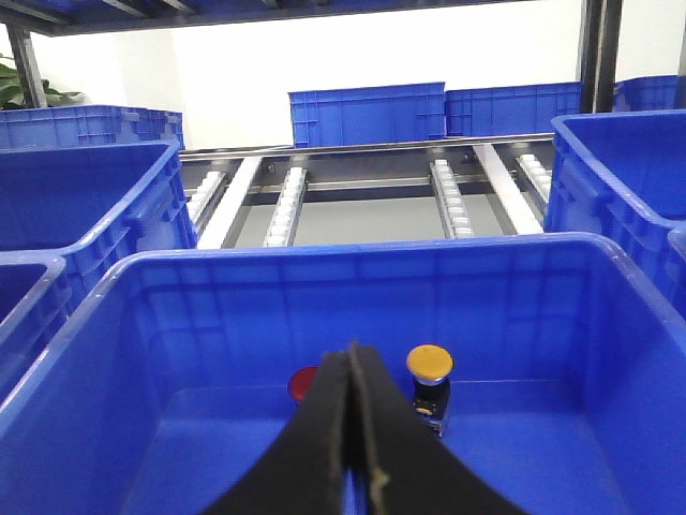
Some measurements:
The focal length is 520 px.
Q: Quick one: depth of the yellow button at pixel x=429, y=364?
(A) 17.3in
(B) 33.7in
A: (A)
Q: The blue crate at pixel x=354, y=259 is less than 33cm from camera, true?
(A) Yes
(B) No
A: (B)
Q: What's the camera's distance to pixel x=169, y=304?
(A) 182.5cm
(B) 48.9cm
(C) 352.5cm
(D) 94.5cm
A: (B)
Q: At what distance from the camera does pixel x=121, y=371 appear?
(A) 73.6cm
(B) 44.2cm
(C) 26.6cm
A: (B)
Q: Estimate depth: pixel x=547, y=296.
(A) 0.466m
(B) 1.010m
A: (A)
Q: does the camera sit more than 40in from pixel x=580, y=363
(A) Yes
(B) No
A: (B)
